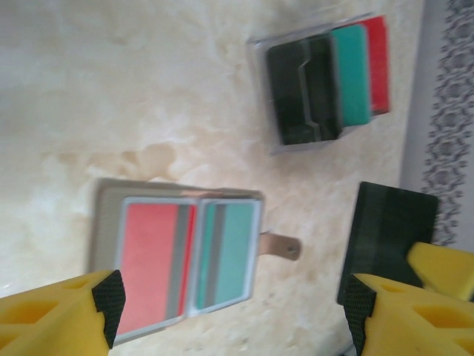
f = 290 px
1. How much is the width of the stacked cards located at 348,73? A rough figure will do. Use a full sentence.
Measured across, the stacked cards located at 348,73 comes to 126 millimeters.
2. Between the card holder located at 106,223 and the strap located at 281,246, which is further from where the shot was taken? Use a full sentence.
Of the strap located at 281,246 and the card holder located at 106,223, the more distant from the viewpoint is the strap.
